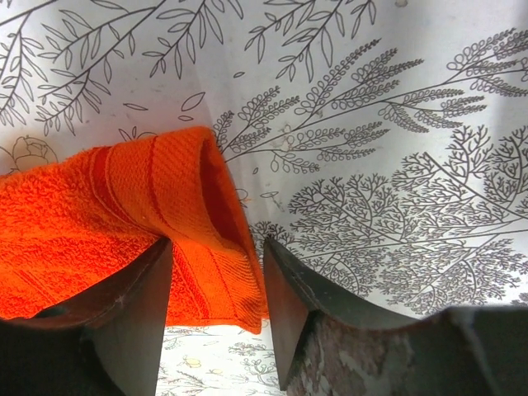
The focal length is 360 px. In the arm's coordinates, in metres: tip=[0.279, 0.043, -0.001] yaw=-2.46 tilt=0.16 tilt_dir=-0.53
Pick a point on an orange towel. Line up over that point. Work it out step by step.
Orange towel: pixel (1, 245)
Going straight down, the gripper lands at: (217, 243)
Offset right in the picture ≈ -0.081 m
Offset up in the picture ≈ 0.011 m
Picture right, in the arm's axes = (cos(yaw), sin(yaw)) = (cos(-2.46), sin(-2.46)) = (-0.777, -0.630)
Picture up, in the arm's axes = (-sin(yaw), cos(yaw)) = (0.630, -0.777)
Move = offset right · picture right + offset up · picture up = -0.081 · (-0.777, -0.630) + 0.011 · (0.630, -0.777) = (0.070, 0.042) m
New position = tip + move = (0.279, 0.043) + (0.070, 0.042) = (0.349, 0.085) m
Length of the move = √(0.070² + 0.042²) = 0.082 m
Lined up before the move (within 0.02 m)? 0.082 ≥ 0.02, so no
